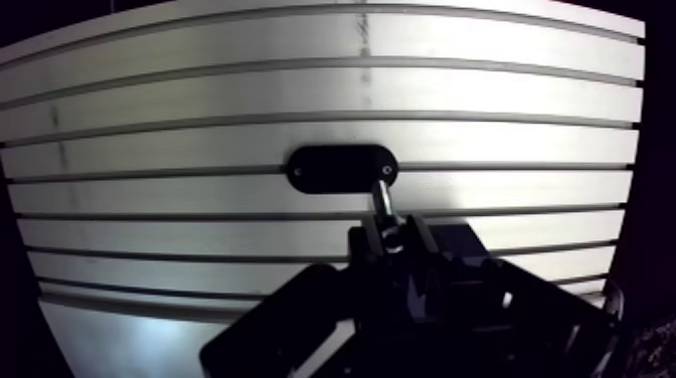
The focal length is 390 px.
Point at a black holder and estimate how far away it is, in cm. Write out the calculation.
Pixel: (342, 168)
Endpoints: (282, 168), (398, 168)
Span in the image = 398 − 282 = 116 px
Actual span ≈ 10.9 cm
Depth = focal length × actual span / span in the image = 390 × 10.9 / 116 = 36.6 cm
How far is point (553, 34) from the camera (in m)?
0.31
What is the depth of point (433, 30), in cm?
32.0
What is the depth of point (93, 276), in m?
0.43
